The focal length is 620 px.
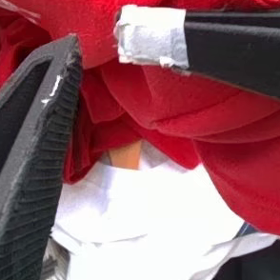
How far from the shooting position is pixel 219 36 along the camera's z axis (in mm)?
188

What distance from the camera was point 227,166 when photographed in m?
0.249

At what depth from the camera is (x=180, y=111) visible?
0.231 metres

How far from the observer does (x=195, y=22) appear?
0.191 meters
